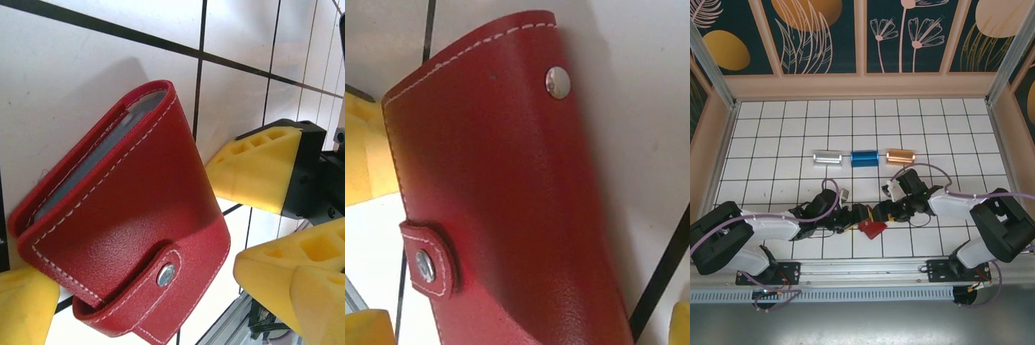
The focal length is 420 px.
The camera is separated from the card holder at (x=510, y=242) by 9.6 centimeters.
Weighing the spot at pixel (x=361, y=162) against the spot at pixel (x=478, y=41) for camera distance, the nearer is the spot at pixel (x=478, y=41).
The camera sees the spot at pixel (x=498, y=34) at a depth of 8.7 centimeters.
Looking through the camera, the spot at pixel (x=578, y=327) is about 9.0 centimeters away.
